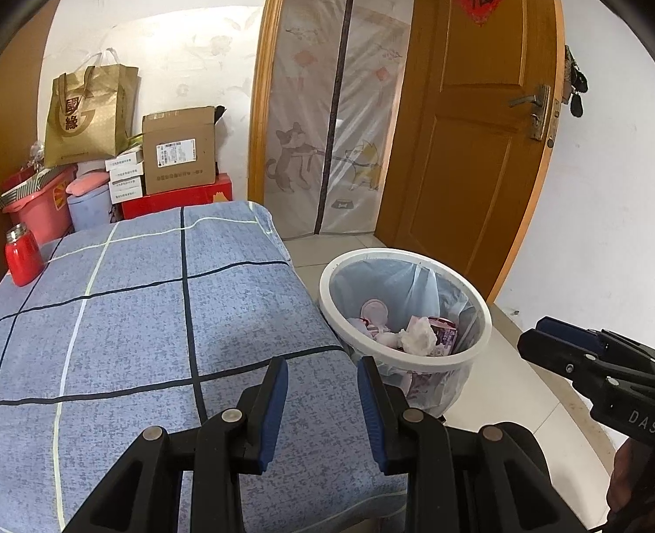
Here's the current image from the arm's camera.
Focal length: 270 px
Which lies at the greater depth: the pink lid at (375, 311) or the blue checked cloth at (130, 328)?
pink lid
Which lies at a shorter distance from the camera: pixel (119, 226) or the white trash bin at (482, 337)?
white trash bin at (482, 337)
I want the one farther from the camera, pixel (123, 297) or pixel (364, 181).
pixel (364, 181)
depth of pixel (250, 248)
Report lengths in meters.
0.396
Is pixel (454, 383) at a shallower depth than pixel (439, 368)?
Nope.
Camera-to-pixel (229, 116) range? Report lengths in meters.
0.852
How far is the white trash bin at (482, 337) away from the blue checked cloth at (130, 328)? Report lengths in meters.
0.410
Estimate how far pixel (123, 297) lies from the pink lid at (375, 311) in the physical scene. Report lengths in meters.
0.386
